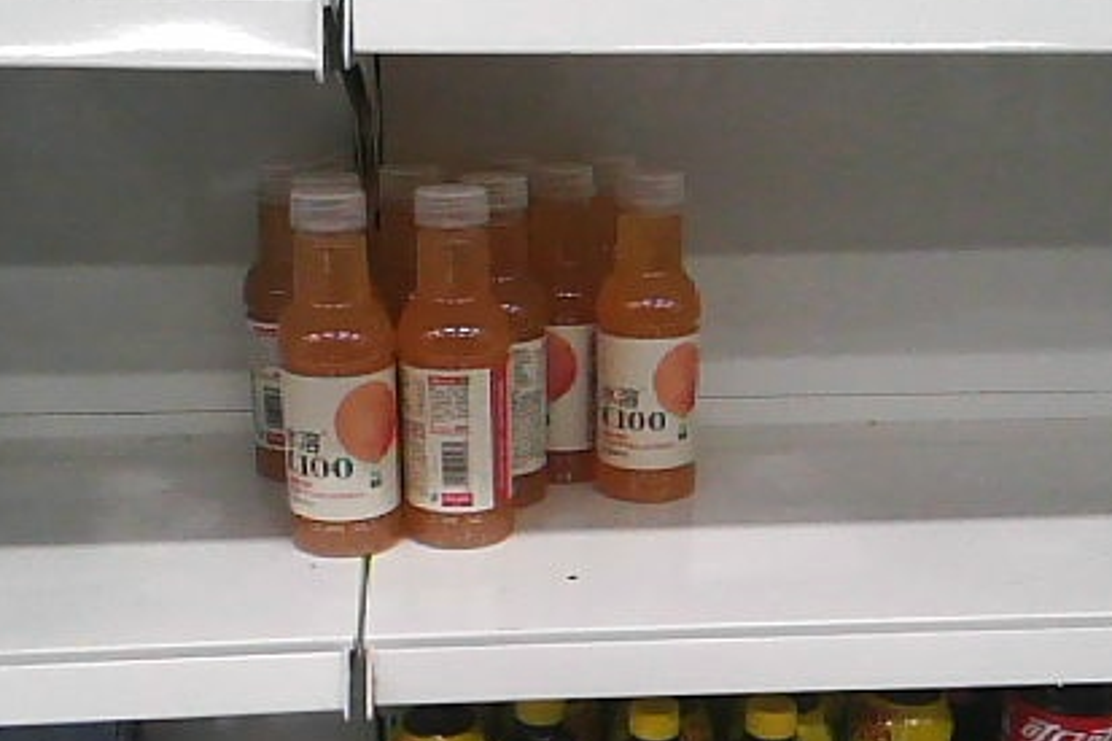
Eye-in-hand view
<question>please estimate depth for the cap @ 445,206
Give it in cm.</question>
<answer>about 70.6 cm</answer>
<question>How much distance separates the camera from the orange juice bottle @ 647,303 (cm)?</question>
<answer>about 79.5 cm</answer>
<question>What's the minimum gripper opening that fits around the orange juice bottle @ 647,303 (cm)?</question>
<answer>about 5.8 cm</answer>
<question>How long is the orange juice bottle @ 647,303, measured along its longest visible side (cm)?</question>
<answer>about 19.7 cm</answer>
